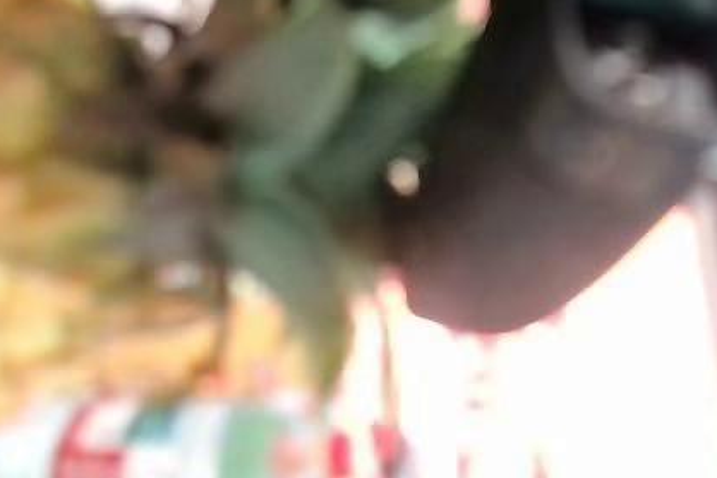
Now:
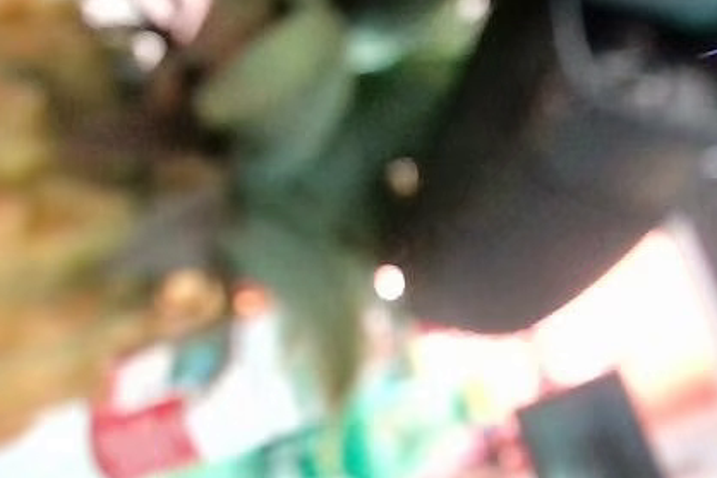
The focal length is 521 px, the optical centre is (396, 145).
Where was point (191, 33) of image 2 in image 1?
on the gripper
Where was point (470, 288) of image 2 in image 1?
on the gripper
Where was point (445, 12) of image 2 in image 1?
moved
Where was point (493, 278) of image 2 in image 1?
on the gripper
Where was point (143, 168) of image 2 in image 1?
moved
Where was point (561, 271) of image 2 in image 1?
on the gripper
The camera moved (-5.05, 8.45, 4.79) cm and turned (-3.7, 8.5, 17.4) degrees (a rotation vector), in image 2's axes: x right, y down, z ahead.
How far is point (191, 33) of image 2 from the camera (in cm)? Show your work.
In image 1: it moves with the camera, so can't triangulate
Depth ~ 7.9 cm
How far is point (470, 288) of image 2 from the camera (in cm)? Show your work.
In image 1: it moves with the camera, so can't triangulate
Depth ~ 9.0 cm
